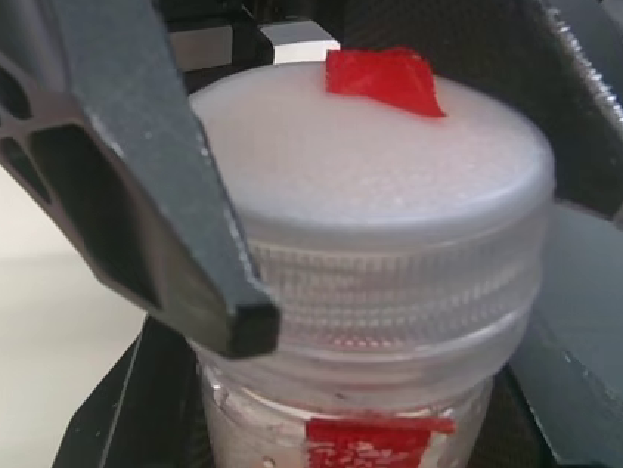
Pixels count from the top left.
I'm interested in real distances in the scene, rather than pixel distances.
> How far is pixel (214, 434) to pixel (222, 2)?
7.1 cm
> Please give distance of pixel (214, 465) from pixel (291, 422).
1.5 cm
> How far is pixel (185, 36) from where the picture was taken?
9.8 cm
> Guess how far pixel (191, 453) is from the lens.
5.8 cm
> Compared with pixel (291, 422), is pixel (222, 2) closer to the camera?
no
